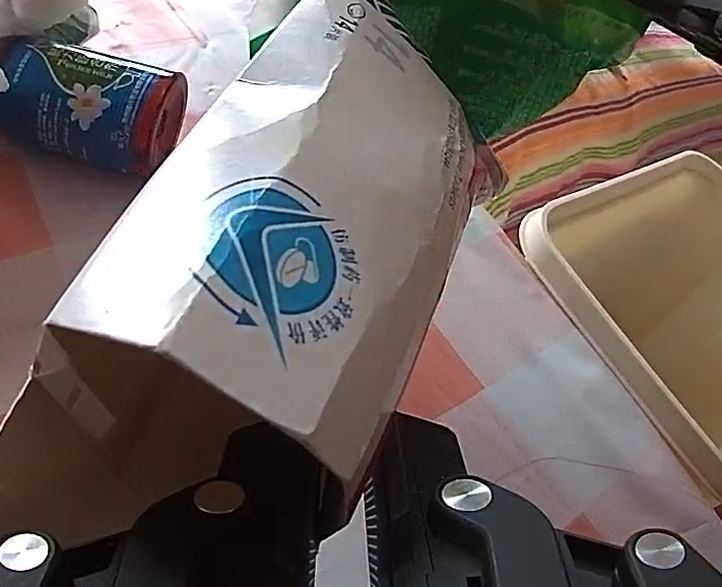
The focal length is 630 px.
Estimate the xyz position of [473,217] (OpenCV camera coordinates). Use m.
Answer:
(0.050, -0.033, 0.271)

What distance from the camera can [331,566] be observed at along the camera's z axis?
16.4cm

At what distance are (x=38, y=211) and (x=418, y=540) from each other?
7.45 inches

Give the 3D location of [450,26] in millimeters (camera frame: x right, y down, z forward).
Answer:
(28, -81, 179)

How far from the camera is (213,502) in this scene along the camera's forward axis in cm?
8.0

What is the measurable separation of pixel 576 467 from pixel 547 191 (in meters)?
0.216

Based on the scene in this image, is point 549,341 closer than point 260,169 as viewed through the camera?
No

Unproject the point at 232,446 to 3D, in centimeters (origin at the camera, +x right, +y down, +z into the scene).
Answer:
(-1.9, 2.3, 9.0)

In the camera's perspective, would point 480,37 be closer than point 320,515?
No

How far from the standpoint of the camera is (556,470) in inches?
8.02

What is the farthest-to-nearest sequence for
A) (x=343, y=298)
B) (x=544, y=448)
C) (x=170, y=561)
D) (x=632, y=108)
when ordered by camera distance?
(x=632, y=108) → (x=544, y=448) → (x=343, y=298) → (x=170, y=561)

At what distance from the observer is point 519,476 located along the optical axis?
198 mm

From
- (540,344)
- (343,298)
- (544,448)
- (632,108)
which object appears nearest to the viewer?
(343,298)

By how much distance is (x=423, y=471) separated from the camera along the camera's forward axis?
0.297 feet

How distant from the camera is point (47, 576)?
0.063m

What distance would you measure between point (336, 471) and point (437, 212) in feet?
0.174

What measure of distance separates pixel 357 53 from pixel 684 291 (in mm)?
376

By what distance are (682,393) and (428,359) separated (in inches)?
11.66

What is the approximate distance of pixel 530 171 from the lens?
1.183ft

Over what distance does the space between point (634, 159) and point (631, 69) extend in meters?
0.074

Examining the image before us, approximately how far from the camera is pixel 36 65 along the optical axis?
0.196 meters

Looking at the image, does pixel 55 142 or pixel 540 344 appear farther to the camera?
pixel 540 344

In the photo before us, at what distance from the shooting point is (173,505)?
7.9cm
